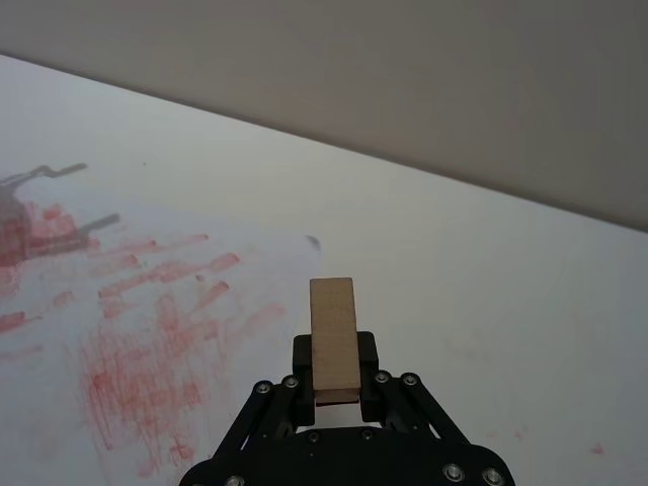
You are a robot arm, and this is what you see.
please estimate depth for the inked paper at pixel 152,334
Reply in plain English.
The camera is 0.262 m from the inked paper at pixel 152,334.
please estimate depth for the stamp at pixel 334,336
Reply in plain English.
0.157 m or so.
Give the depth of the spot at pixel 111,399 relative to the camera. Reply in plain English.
It's 0.233 m away.
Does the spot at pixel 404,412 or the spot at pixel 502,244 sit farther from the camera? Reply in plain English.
The spot at pixel 502,244 is farther.
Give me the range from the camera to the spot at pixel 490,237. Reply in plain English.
The depth is 0.327 m.
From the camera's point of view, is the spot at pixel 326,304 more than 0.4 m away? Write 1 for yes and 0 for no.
0
